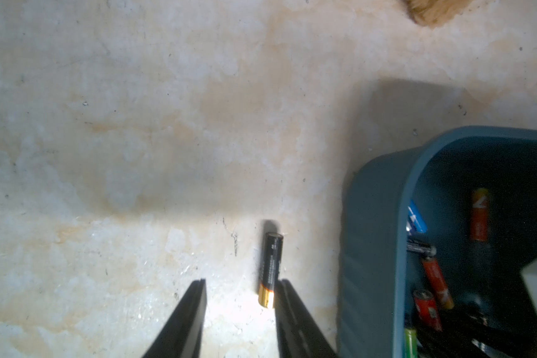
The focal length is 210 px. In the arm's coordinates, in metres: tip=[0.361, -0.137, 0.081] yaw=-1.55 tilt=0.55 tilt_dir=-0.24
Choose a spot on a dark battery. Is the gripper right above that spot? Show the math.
Dark battery: at (273, 239)
Where the gripper would land: (232, 247)
Offset right in the image: about 0.028 m
Offset up in the image: about 0.006 m
Image right, in the arm's axes = (cos(yaw), sin(yaw)) = (cos(-1.55), sin(-1.55)) = (0.021, -1.000)
Image up, in the arm's axes = (-sin(yaw), cos(yaw)) = (1.000, 0.021)
Move = offset right * image right + offset up * image up = 0.028 * (0.021, -1.000) + 0.006 * (1.000, 0.021) = (0.007, -0.028) m
Goal = tip + move = (0.361, -0.137) + (0.007, -0.028) = (0.368, -0.165) m
Distance to move = sqrt(0.007^2 + (-0.028)^2) = 0.029 m
Lined up (within 0.02 m)? 0.029 >= 0.02, so no
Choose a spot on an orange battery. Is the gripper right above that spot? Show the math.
Orange battery: at (429, 262)
Where the gripper would land: (232, 247)
Offset right in the image: about 0.163 m
Offset up in the image: about -0.016 m
Image right, in the arm's axes = (cos(yaw), sin(yaw)) = (cos(-1.55), sin(-1.55)) = (0.021, -1.000)
Image up, in the arm's axes = (-sin(yaw), cos(yaw)) = (1.000, 0.021)
Move = offset right * image right + offset up * image up = 0.163 * (0.021, -1.000) + (-0.016) * (1.000, 0.021) = (-0.013, -0.163) m
Goal = tip + move = (0.361, -0.137) + (-0.013, -0.163) = (0.348, -0.300) m
Distance to move = sqrt((-0.013)^2 + (-0.163)^2) = 0.164 m
Lined up (within 0.02 m)? 0.164 >= 0.02, so no
